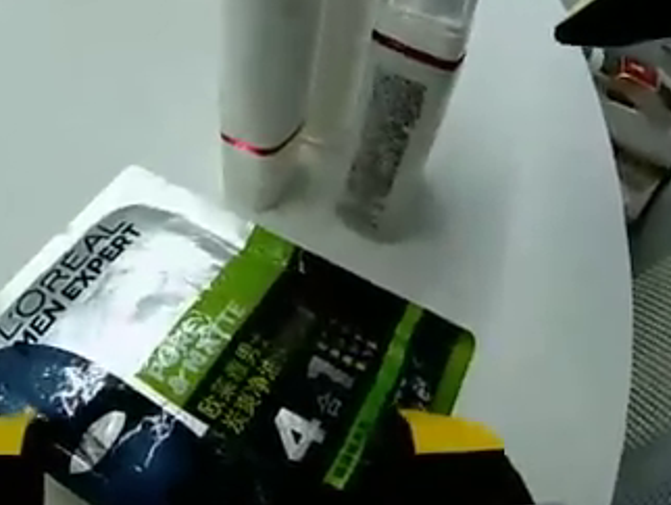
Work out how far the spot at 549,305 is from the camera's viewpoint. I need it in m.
0.186 m.
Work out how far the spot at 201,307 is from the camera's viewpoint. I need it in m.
0.142 m.
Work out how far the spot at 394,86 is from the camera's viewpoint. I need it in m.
0.131 m.
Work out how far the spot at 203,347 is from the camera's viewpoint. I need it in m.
0.134 m.
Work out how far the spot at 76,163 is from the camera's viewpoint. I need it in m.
0.175 m.
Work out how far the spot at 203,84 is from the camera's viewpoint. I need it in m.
0.231 m.
